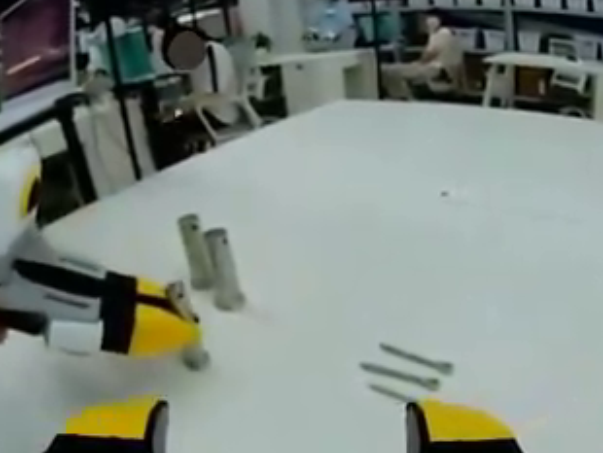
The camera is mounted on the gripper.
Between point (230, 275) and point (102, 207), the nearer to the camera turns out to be point (230, 275).
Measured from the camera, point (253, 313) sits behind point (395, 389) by 85 mm.
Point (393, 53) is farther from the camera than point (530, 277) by 4250 mm.
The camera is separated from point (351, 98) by 3950 mm.
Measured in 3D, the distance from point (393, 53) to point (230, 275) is 4885 mm.
